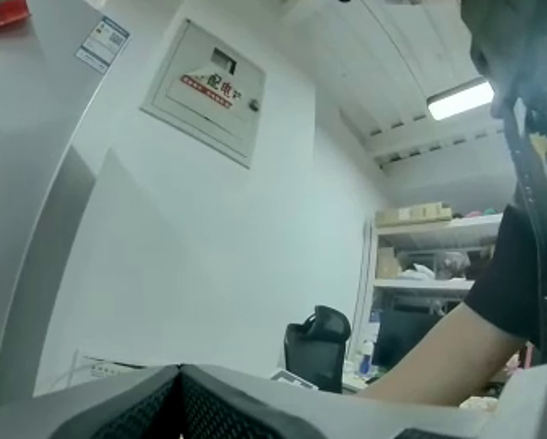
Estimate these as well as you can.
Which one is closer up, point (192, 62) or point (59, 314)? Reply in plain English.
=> The closer one is point (59, 314).
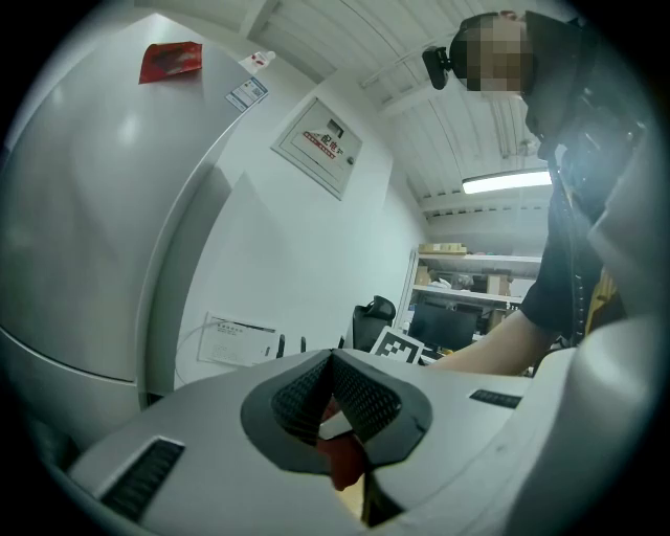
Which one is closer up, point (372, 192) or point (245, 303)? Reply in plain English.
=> The closer one is point (245, 303).
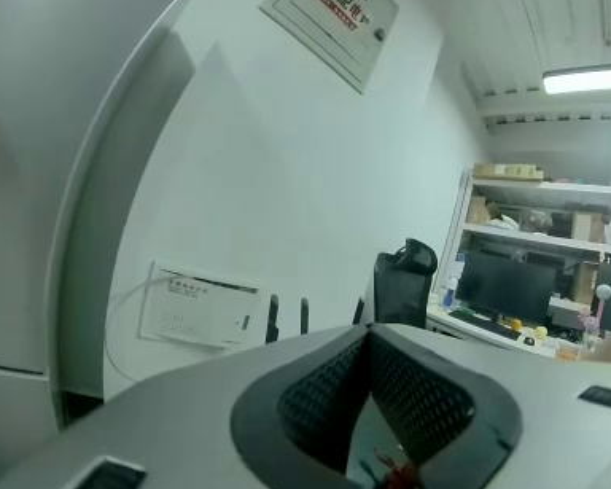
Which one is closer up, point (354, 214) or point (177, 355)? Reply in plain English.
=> The closer one is point (177, 355).
